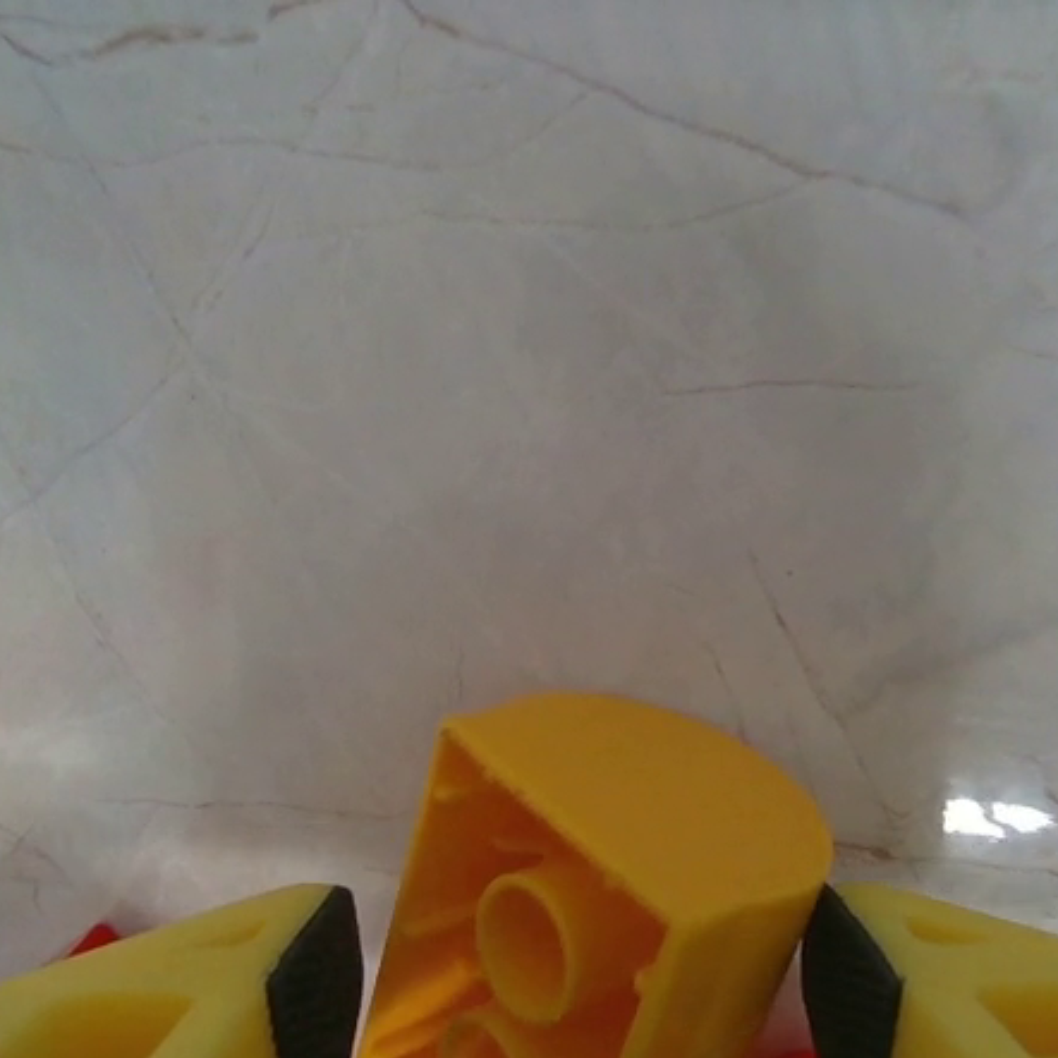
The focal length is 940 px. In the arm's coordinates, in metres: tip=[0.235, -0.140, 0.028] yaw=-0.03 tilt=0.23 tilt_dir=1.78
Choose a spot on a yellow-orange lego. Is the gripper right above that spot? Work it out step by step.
Yellow-orange lego: pixel (616, 874)
Where the gripper would land: (580, 933)
Error right in the image: about 0.004 m
Error up in the image: about 0.016 m
Image right, in the arm's axes = (cos(yaw), sin(yaw)) = (cos(-0.03), sin(-0.03)) = (1.000, -0.030)
Image up, in the arm's axes = (-sin(yaw), cos(yaw)) = (0.030, 1.000)
Move = error right * image right + error up * image up = 0.004 * (1.000, -0.030) + 0.016 * (0.030, 1.000) = (0.004, 0.016) m
Goal = tip + move = (0.235, -0.140) + (0.004, 0.016) = (0.239, -0.124) m
Distance to move = sqrt(0.004^2 + 0.016^2) = 0.016 m
Lined up (within 0.02 m)? 0.016 < 0.02, so yes
